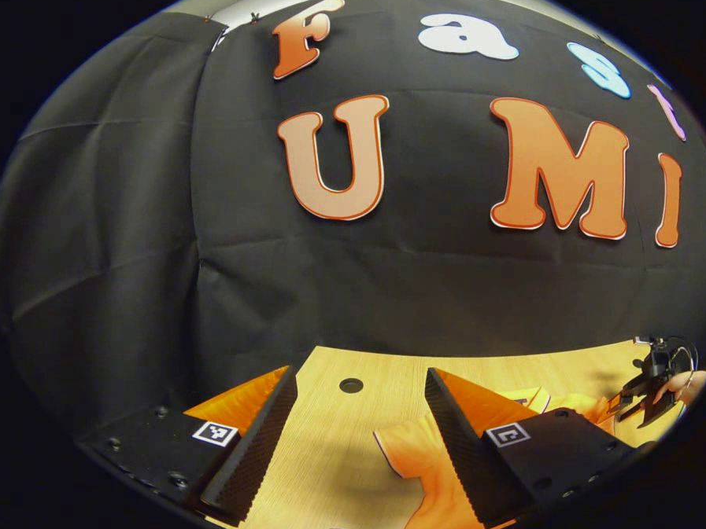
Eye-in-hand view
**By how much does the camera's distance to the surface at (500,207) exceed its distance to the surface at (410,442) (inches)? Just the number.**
3.3

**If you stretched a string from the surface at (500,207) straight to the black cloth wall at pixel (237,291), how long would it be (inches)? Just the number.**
28.0

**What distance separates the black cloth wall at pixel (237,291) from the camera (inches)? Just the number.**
26.7

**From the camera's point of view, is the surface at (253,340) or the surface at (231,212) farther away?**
surface at (253,340)

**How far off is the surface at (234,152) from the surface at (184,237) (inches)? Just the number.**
11.6

